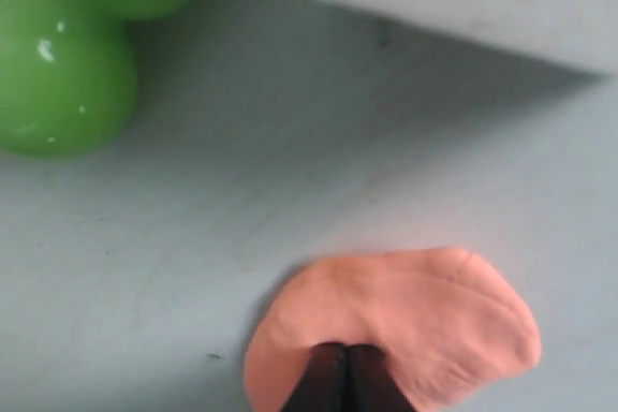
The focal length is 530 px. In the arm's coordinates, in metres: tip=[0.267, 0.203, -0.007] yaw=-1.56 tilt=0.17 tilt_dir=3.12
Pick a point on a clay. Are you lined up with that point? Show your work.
Clay: pixel (454, 332)
Spot straight below the gripper: (348, 351)
Gap right in the picture ≈ 0.022 m
Gap up in the picture ≈ 0.017 m
Picture right, in the arm's axes = (cos(yaw), sin(yaw)) = (cos(-1.56), sin(-1.56)) = (0.011, -1.000)
Picture up, in the arm's axes = (-sin(yaw), cos(yaw)) = (1.000, 0.011)
Move = gap right × picture right + gap up × picture up = 0.022 × (0.011, -1.000) + 0.017 × (1.000, 0.011) = (0.017, -0.022) m
Target = tip + move = (0.267, 0.203) + (0.017, -0.022) = (0.284, 0.181) m
Distance to move = √(0.017² + (-0.022)²) = 0.028 m
Lined up (within 0.02 m)? 0.028 ≥ 0.02, so no
